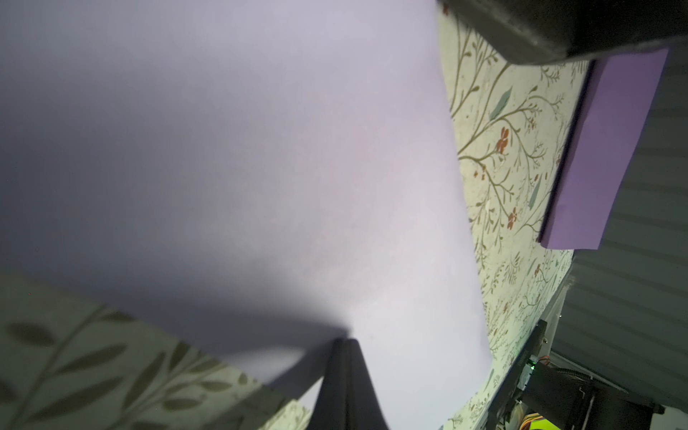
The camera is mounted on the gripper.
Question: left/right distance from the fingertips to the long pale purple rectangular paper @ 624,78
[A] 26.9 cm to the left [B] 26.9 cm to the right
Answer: [B] 26.9 cm to the right

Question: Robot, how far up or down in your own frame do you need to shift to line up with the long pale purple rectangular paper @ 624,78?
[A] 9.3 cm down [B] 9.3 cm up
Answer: [B] 9.3 cm up

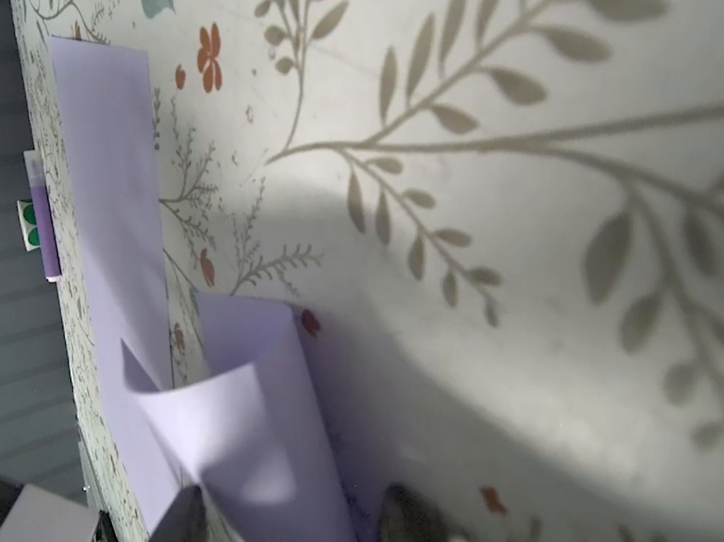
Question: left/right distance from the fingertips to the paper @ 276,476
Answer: 0.5 cm to the left

